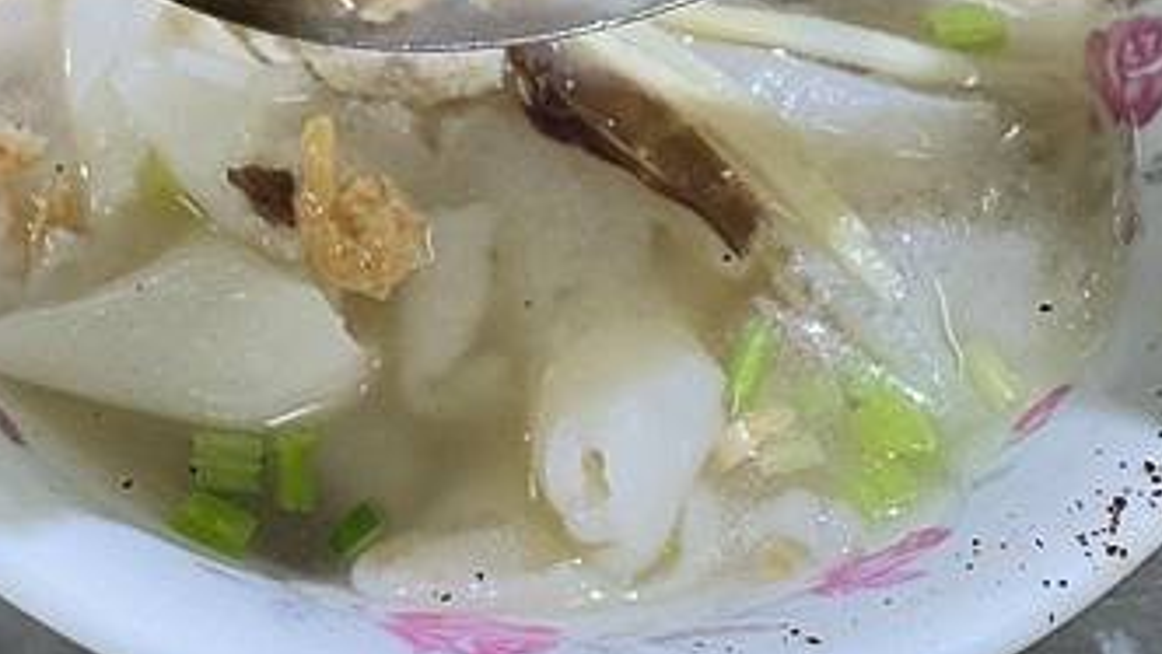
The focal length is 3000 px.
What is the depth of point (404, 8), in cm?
28.4
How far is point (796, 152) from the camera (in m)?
0.33
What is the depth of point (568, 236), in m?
0.32
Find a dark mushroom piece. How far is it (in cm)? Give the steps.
Pixel: (635, 134)
Edges: (512, 50), (761, 222)
Span in the image = √((761 - 512)² + (222 - 50)²) = 303 px
Physical span ≈ 3.3 cm
Depth = focal length × physical span / span in the image = 3000 × 3.3 / 303 = 32.7 cm
